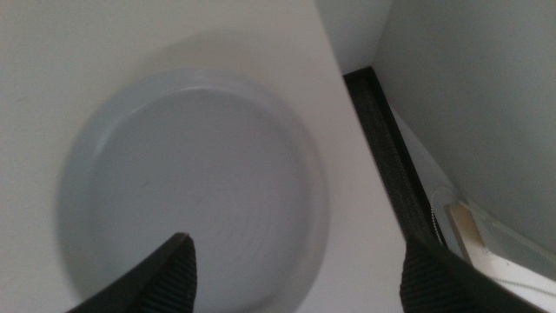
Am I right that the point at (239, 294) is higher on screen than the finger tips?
No.
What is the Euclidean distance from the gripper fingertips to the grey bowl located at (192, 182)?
Estimated at 0.172 m.
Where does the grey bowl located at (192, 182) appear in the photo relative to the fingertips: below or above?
In the photo, the grey bowl located at (192, 182) is above the fingertips.
